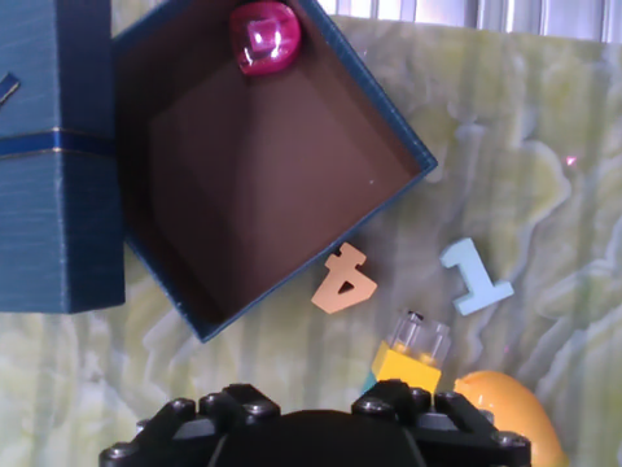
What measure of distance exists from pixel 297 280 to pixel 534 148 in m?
0.164

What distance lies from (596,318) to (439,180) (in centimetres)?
12.5

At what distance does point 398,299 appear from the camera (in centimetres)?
35.2

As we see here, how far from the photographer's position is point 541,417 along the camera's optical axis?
32.4cm

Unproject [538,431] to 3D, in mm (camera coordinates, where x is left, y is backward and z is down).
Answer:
(-125, -321, 108)

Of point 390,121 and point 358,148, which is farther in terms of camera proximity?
point 358,148

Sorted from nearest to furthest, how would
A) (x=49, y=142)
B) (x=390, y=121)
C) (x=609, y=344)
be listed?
(x=49, y=142) → (x=390, y=121) → (x=609, y=344)

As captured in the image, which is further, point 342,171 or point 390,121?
point 342,171

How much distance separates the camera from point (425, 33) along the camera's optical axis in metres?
0.353

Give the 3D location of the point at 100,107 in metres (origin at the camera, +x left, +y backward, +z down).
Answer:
(0.098, -0.277, -0.059)

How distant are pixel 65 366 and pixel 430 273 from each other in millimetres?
226

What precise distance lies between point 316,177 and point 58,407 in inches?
8.12

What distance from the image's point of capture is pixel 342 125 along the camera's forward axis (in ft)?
1.154

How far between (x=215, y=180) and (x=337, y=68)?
0.323 feet

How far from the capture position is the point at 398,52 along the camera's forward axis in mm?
353

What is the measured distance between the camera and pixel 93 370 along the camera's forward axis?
35.6 cm

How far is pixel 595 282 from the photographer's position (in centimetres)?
35.0

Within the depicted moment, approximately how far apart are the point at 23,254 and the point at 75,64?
8.9cm

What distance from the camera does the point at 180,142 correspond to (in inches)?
13.94

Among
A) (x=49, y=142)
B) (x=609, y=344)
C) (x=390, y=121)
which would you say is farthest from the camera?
(x=609, y=344)

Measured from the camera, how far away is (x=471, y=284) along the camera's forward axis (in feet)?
1.112

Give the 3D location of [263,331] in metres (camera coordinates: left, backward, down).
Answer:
(0.028, -0.354, 0.059)
